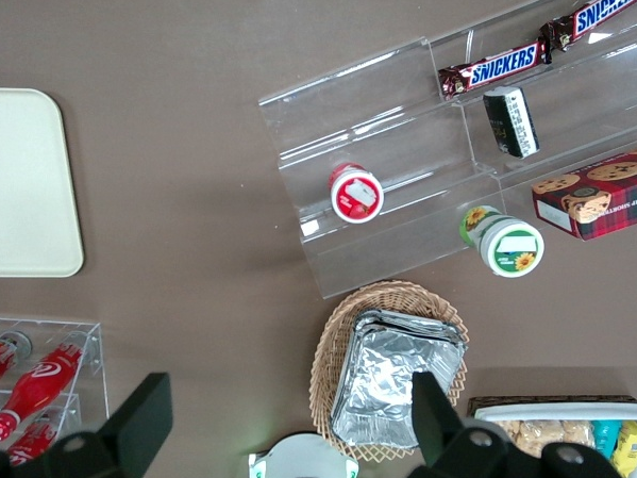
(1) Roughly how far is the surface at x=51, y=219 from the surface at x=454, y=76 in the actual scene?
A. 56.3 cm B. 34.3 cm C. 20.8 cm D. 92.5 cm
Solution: A
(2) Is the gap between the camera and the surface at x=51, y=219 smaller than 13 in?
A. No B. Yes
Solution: A
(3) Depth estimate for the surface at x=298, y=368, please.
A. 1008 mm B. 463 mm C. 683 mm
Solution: C
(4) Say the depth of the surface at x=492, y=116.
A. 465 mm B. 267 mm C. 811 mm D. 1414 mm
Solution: A
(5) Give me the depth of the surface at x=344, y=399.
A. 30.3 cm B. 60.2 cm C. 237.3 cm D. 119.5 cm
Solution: B
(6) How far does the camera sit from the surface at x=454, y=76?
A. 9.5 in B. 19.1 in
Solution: B
